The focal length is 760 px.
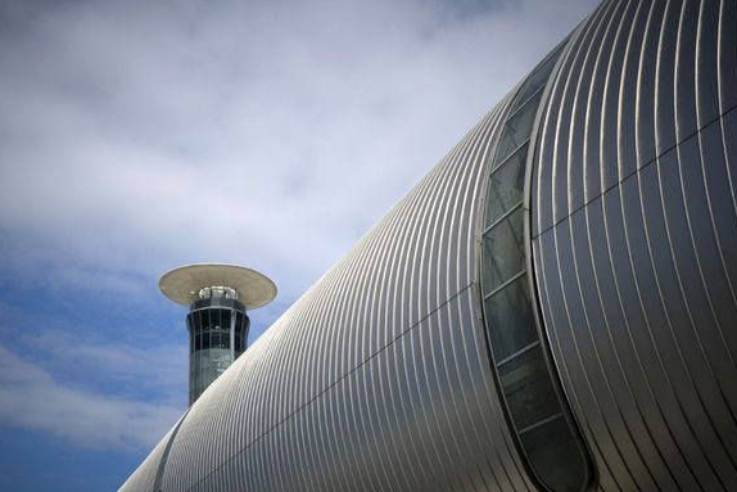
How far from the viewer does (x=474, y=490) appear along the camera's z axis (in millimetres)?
13180

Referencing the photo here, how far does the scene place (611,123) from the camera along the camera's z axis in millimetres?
10651

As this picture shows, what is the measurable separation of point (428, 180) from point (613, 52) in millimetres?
7705

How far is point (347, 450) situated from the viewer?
1689cm

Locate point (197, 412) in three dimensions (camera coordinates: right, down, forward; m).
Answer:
(-7.14, 6.96, 31.64)

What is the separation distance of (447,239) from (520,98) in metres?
3.10

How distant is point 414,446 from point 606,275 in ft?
20.0

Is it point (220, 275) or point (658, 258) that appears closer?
point (658, 258)

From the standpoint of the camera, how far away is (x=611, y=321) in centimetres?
997

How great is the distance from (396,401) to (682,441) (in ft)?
22.2

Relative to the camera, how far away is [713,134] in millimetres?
8893

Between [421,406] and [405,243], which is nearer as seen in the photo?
[421,406]

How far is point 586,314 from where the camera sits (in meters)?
10.4

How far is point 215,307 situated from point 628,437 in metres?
48.8

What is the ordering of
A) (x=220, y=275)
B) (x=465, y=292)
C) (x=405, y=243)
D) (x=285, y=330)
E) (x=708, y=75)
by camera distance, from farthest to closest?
(x=220, y=275) > (x=285, y=330) > (x=405, y=243) > (x=465, y=292) > (x=708, y=75)

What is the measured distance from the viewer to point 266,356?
24829mm

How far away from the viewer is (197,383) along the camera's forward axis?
5580 centimetres

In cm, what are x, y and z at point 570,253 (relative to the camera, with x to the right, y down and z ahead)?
(285, 11, 1071)

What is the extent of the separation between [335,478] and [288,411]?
324cm

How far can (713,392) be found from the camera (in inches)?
346

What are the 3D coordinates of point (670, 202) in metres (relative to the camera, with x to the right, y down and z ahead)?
(3.67, -0.53, 9.24)

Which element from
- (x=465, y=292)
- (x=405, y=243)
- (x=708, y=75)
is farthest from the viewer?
(x=405, y=243)

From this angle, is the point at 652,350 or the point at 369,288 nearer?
the point at 652,350
